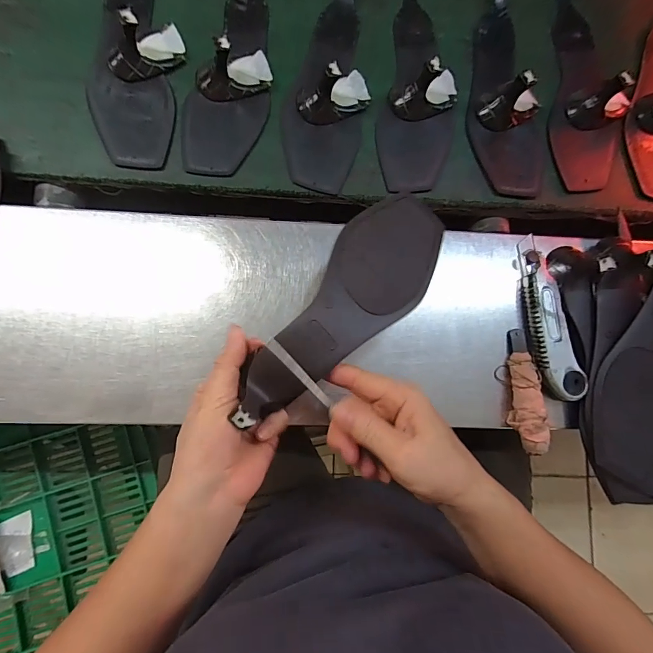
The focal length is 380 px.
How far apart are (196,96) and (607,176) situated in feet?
1.524

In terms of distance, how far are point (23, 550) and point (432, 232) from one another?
67.0 centimetres

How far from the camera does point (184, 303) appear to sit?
1.165 ft

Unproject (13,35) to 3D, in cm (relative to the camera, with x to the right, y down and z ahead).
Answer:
(-32.1, -29.8, 39.0)

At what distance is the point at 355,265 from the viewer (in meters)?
0.295

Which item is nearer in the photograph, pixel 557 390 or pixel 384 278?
pixel 384 278

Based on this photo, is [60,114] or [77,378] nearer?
[77,378]

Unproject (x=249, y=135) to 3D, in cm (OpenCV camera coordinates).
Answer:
(-8.2, -20.1, 40.3)

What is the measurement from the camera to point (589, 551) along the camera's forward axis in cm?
119.6

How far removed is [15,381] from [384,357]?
33.4 cm

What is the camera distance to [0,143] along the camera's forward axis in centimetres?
37.4

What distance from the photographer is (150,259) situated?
357mm

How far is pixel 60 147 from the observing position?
380mm

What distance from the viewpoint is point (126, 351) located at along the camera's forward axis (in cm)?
34.5

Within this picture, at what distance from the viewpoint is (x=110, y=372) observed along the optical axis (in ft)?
1.126

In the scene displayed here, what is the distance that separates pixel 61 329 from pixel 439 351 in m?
0.352

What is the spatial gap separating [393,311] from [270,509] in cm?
26.4

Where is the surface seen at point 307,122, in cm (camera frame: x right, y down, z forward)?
(-2.1, -22.1, 41.3)

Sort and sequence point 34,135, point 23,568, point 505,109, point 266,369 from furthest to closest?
point 23,568 > point 505,109 > point 34,135 > point 266,369

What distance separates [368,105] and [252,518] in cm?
46.1

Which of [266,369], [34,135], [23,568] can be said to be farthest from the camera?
[23,568]

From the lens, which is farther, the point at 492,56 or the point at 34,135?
the point at 492,56

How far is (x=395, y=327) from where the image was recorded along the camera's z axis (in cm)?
37.4
